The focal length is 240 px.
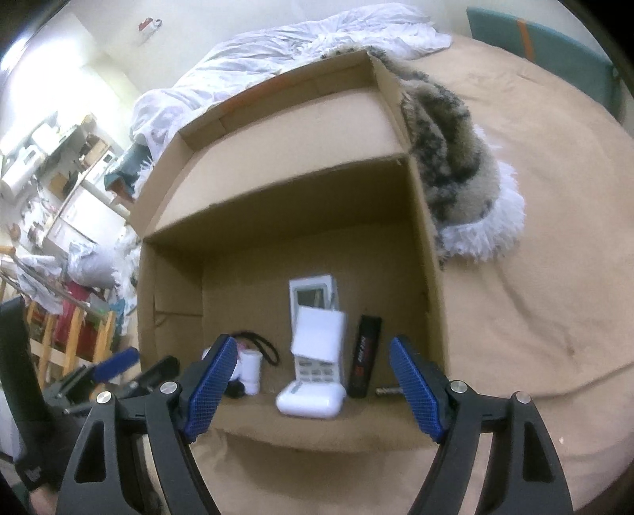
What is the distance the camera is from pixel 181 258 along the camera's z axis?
28.0 centimetres

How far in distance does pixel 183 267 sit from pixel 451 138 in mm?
364

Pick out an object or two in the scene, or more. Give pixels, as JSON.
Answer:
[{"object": "tan bed cover", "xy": [535, 277]}]

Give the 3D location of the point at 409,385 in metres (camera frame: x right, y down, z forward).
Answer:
(0.037, 0.044, 0.085)

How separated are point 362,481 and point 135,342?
1477mm

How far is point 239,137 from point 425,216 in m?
0.239

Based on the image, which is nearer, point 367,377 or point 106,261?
point 367,377

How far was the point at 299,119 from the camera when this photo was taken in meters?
0.215

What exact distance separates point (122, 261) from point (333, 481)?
522 mm

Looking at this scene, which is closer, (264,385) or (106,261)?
(264,385)

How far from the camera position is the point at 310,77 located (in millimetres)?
221

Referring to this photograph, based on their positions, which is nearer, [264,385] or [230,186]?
[230,186]

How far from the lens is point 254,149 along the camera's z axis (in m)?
0.211

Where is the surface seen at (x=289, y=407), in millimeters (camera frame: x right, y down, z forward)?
(-22, 109, 178)

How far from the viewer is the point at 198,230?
221 millimetres

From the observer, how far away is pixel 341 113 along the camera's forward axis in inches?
7.53

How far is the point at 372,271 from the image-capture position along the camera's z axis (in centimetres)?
23.1

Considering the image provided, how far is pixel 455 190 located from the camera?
217 mm
